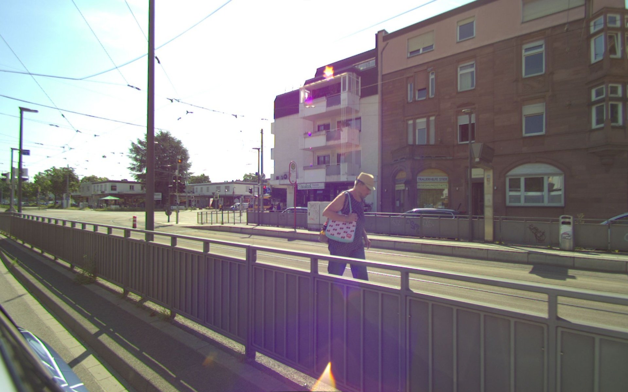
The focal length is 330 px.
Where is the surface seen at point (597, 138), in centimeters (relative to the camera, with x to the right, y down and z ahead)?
(1486, -285, 1683)

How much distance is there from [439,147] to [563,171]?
6.84m

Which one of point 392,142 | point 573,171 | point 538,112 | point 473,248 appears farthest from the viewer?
point 392,142

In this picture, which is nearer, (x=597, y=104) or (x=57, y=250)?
(x=57, y=250)

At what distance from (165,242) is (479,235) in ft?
40.5

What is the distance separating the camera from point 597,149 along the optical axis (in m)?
16.8

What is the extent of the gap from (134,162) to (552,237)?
7915 cm

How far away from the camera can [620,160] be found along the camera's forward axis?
54.0 ft

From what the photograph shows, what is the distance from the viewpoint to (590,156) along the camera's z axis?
56.5ft

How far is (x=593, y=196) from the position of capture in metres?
17.1

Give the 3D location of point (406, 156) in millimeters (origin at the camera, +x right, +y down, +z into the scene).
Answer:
(6700, -2580, 22582)

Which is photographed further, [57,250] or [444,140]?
[444,140]

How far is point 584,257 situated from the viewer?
8.18 metres

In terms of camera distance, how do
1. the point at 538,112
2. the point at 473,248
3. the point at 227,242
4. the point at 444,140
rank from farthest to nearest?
1. the point at 444,140
2. the point at 538,112
3. the point at 227,242
4. the point at 473,248

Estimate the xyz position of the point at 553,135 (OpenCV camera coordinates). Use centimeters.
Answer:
(1370, -322, 1829)

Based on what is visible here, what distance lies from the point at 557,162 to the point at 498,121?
3948 mm

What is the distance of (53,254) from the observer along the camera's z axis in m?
7.50

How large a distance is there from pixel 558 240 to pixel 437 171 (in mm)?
12229

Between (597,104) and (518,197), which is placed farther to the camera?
(518,197)

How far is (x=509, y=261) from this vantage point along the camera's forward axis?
30.3 ft

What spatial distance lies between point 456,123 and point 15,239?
76.8ft

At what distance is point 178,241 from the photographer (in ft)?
45.6

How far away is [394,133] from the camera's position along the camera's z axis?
81.3 ft
